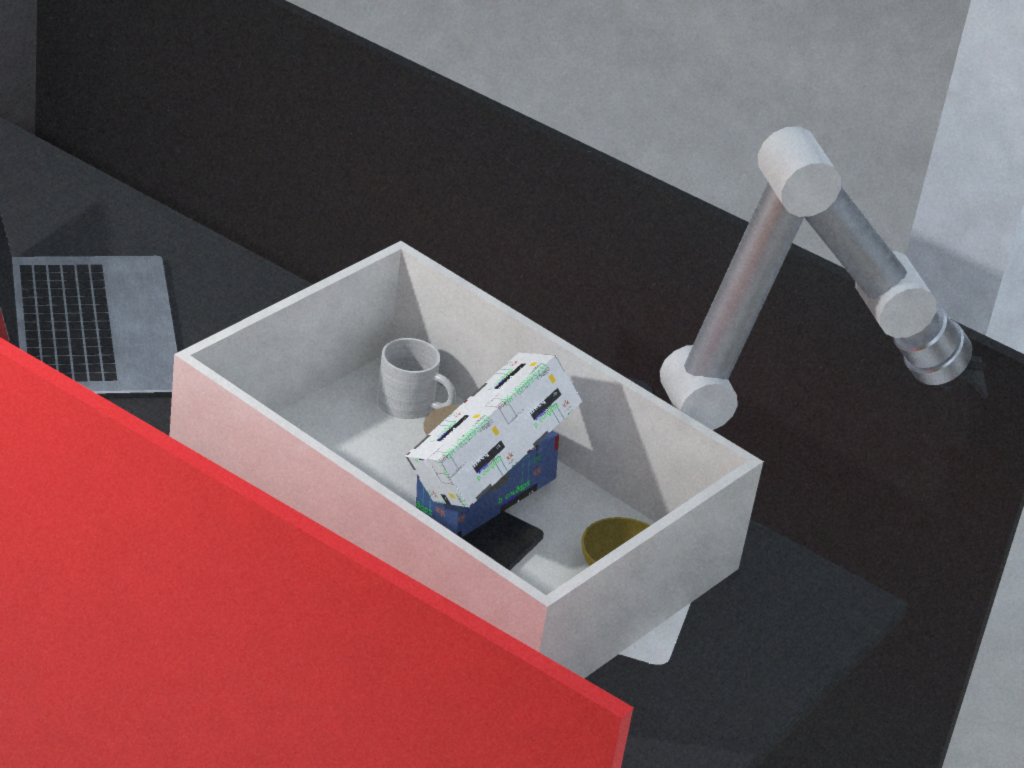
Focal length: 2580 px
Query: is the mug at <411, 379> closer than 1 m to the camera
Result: no
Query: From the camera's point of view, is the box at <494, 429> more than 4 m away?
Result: no
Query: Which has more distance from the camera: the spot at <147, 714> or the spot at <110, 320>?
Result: the spot at <110, 320>
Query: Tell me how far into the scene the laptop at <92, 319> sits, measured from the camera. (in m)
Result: about 3.42 m
